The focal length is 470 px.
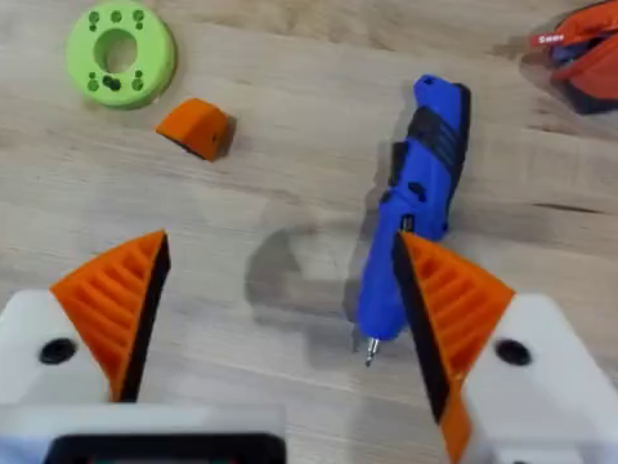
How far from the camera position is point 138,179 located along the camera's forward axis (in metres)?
0.396

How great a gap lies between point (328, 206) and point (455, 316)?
25.5 cm

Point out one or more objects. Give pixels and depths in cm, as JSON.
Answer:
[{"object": "blue screwdriver", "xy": [416, 193], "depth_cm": 35.4}]

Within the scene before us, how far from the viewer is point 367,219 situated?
15.47 inches

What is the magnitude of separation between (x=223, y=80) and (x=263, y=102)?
0.039 m

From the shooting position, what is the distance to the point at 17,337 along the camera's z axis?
0.387ft

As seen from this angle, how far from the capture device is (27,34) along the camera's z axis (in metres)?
0.398

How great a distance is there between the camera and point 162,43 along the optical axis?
0.375m

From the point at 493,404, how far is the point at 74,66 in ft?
1.306

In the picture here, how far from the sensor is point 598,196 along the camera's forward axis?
38.9cm

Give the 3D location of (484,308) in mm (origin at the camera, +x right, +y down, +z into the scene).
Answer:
(51, 22, 142)

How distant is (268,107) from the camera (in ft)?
1.293

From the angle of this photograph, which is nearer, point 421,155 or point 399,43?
point 421,155

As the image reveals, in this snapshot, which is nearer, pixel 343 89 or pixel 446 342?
pixel 446 342

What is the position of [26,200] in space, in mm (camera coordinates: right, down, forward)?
(-248, -28, 399)

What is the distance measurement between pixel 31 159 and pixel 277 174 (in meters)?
0.218

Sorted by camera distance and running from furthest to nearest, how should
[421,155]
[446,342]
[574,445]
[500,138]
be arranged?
[500,138] > [421,155] > [446,342] > [574,445]

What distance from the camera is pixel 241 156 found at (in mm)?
395
